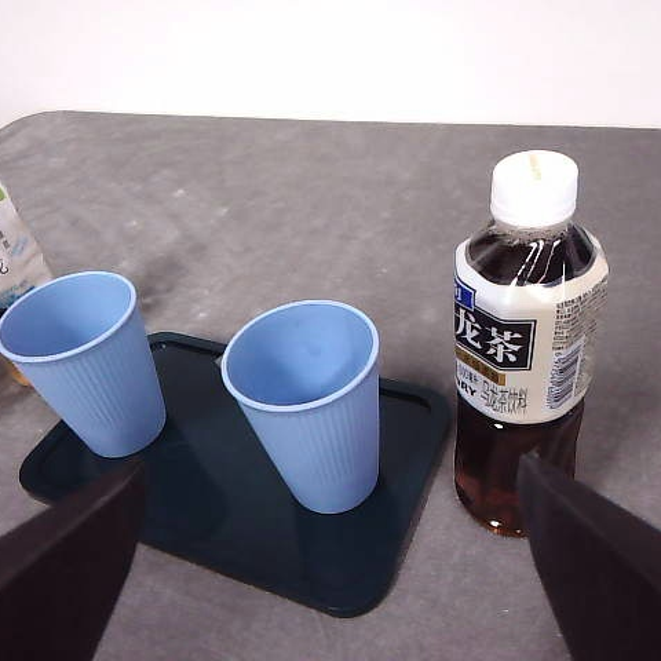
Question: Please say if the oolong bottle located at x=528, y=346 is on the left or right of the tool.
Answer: right

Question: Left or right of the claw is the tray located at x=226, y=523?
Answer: left

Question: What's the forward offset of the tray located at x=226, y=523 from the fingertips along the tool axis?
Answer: about 20.0 cm

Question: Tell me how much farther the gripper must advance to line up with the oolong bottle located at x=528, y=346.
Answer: about 12.2 cm

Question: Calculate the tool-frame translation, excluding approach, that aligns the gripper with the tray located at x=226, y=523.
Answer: 6.3 cm to the left, 17.1 cm down

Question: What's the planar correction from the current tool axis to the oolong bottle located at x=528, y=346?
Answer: 7.7 cm to the right, 2.3 cm down

